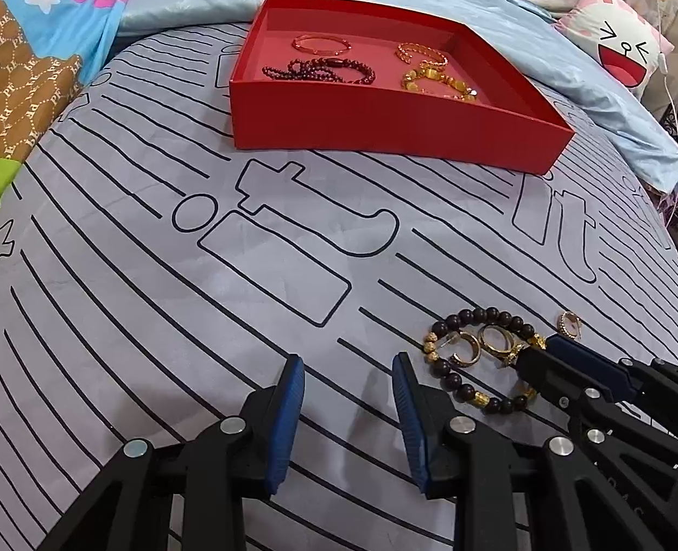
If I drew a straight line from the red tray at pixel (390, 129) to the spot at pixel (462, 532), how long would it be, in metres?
around 0.199 m

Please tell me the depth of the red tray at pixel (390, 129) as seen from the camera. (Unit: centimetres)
around 18.9 cm

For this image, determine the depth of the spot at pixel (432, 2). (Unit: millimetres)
around 401 mm

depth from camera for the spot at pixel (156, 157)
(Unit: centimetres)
around 18.3 cm

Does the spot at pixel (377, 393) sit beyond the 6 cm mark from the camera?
yes

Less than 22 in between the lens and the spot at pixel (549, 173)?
yes

